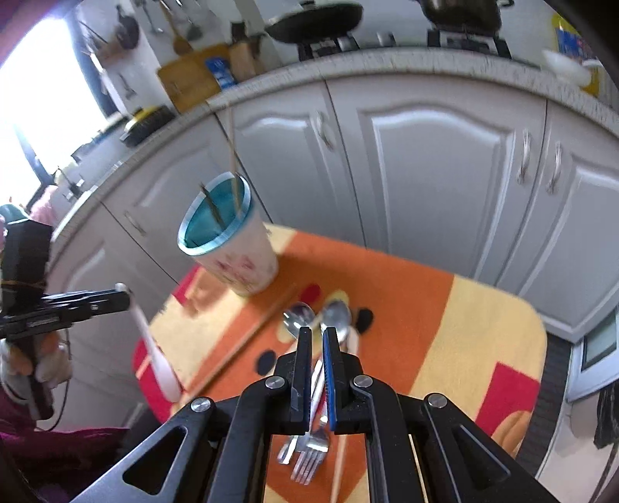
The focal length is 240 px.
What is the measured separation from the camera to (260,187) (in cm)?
85.8

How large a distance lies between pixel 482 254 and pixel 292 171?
1.958ft

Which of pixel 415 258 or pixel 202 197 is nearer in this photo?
pixel 202 197

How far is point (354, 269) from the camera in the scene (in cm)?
32.5

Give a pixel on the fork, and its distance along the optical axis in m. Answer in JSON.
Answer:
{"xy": [310, 461], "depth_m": 0.190}

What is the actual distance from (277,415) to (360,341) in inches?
8.18

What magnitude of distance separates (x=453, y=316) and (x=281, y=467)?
25.7cm

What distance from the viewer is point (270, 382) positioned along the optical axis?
0.077 metres

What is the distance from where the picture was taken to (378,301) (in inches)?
11.21

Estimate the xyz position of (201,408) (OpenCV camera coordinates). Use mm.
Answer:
(-35, 43, 61)

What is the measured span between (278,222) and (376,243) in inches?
17.54

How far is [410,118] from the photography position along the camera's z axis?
0.362 m

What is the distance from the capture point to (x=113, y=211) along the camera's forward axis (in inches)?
19.24

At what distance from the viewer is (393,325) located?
26.0cm

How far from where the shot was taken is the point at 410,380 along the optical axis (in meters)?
0.217

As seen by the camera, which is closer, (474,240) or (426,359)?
(426,359)

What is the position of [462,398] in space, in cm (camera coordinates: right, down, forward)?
(15.4, 12.7, 18.4)
